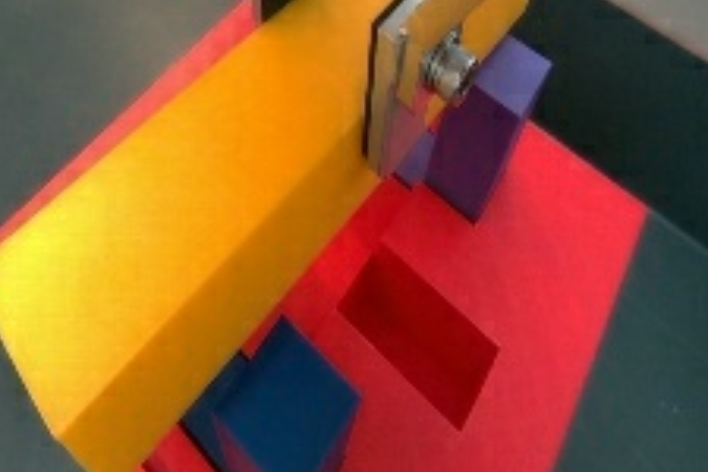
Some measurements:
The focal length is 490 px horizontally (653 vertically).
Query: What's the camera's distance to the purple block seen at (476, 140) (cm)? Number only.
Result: 20.8
